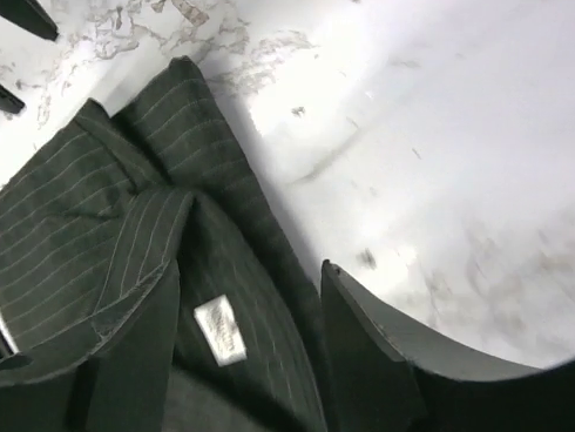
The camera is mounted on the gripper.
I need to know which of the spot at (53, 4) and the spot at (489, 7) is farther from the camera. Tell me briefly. The spot at (53, 4) sits farther back.
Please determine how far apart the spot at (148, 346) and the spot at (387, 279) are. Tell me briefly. roughly 0.160 metres
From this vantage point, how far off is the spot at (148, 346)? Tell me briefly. I'd estimate 0.105 metres.
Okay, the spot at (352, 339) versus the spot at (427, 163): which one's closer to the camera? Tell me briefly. The spot at (352, 339) is closer to the camera.
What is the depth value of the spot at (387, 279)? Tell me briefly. Depth: 0.242 metres.
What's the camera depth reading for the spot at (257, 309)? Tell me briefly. Roughly 0.232 metres from the viewpoint.
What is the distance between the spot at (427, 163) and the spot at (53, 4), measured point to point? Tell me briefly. That's roughly 0.254 metres.
